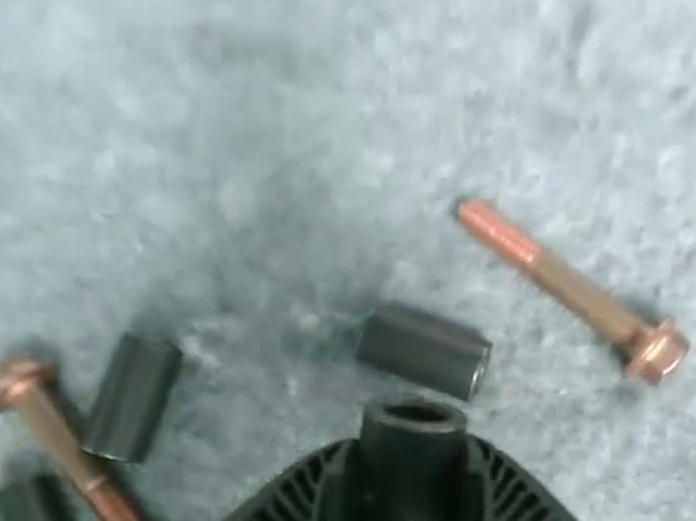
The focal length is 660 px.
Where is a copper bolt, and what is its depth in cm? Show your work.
Location: (563, 288)
Endpoints: (458, 222), (677, 366)
Size in the image = √((677 − 458)² + (366 − 222)²) = 262 px
Physical size ≈ 7.2 cm
Distance = focal length × physical size / size in the image = 660 × 7.2 / 262 = 18.1 cm
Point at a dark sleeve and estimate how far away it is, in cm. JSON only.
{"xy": [405, 493], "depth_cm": 11.3}
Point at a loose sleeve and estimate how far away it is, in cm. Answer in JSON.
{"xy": [424, 352], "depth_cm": 17.5}
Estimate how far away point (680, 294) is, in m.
0.186
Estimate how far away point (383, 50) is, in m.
0.209
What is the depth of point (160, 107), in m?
0.213
